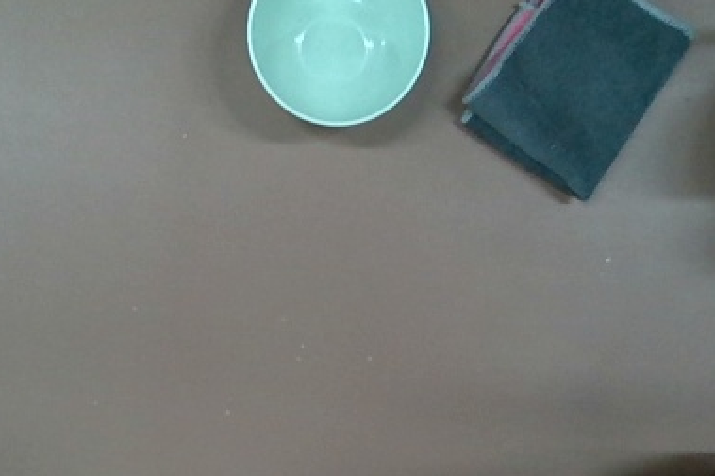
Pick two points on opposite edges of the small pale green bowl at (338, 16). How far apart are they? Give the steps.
Physical span ~ 12.1 cm
Edge pixels: (248, 30), (429, 30)
Apparent span = 429 - 248 = 181 px
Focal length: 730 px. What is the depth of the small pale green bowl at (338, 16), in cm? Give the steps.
Depth = focal length * physical span / apparent span = 730 * 12.1 / 181 = 48.8 cm
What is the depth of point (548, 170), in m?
0.534
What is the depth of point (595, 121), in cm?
52.9
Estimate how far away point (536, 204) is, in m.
0.554
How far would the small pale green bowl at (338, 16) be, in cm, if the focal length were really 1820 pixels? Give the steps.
Depth = focal length * physical span / apparent span = 1820 * 12.1 / 181 = 121.7 cm
